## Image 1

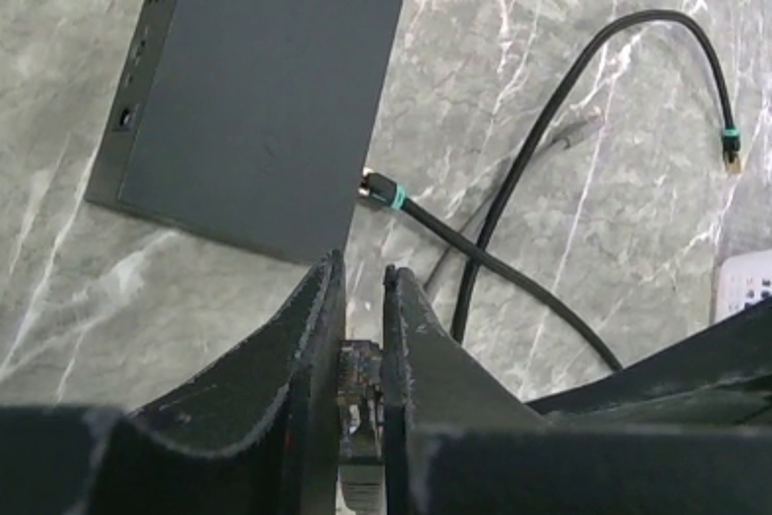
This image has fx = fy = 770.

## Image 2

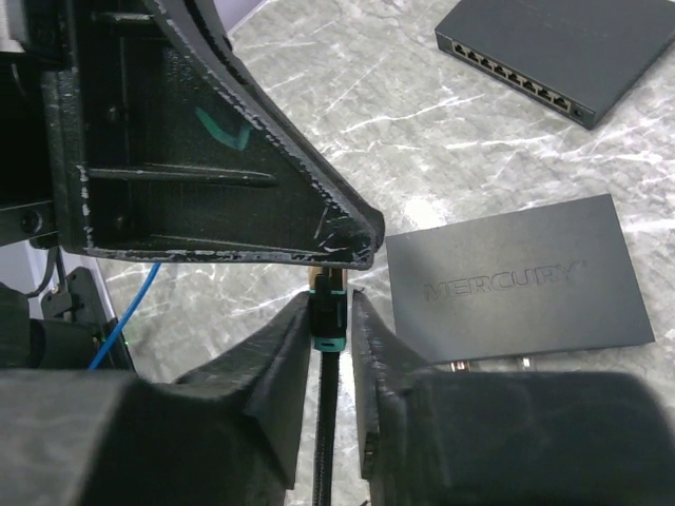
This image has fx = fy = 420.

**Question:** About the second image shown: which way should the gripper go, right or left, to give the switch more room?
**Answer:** left

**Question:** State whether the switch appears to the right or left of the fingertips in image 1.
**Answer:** left

